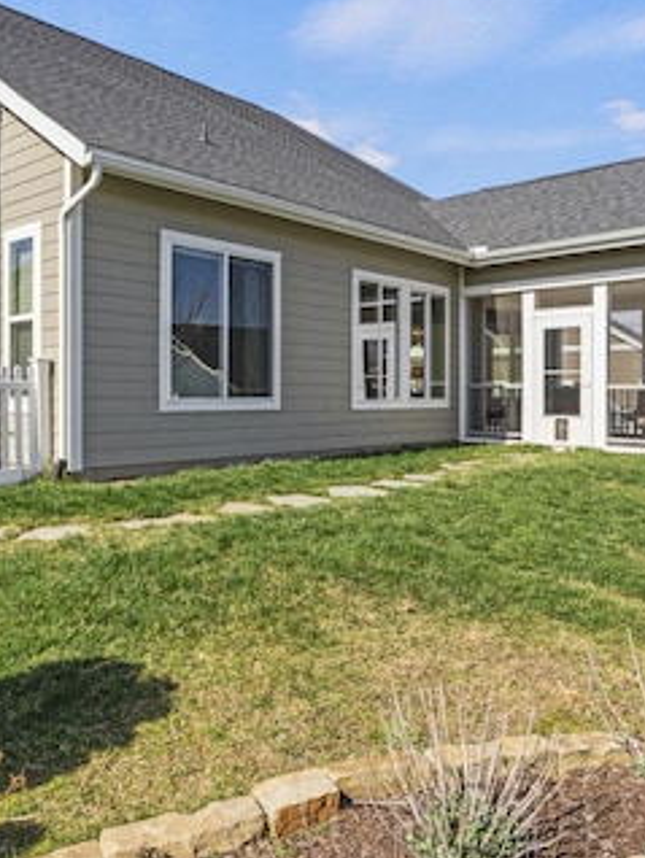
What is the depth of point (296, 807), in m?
2.172
